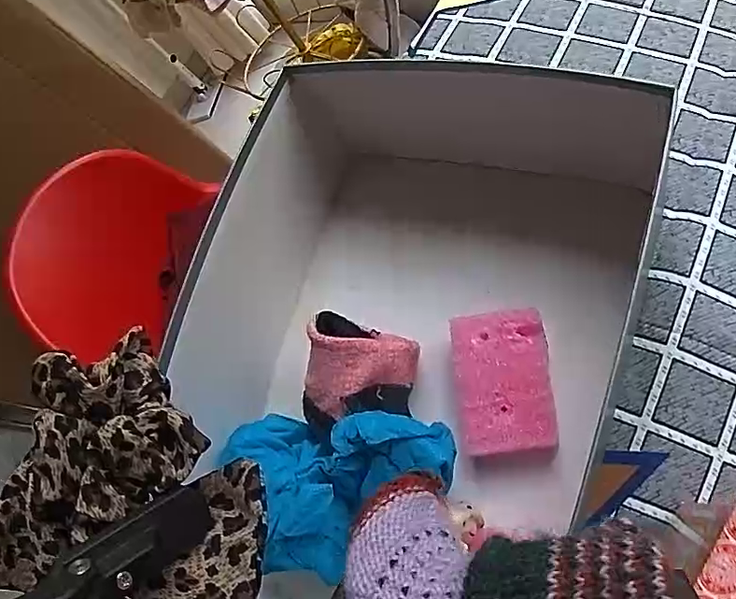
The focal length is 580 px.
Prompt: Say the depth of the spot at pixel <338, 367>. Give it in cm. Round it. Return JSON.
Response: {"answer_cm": 28}

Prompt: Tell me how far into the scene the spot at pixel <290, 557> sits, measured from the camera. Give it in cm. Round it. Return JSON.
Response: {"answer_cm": 25}

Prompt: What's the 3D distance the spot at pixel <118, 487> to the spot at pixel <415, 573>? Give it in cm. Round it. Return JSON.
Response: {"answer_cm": 11}

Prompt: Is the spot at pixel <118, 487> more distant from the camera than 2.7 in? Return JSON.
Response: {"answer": true}

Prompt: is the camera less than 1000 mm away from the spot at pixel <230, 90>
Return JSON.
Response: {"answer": false}

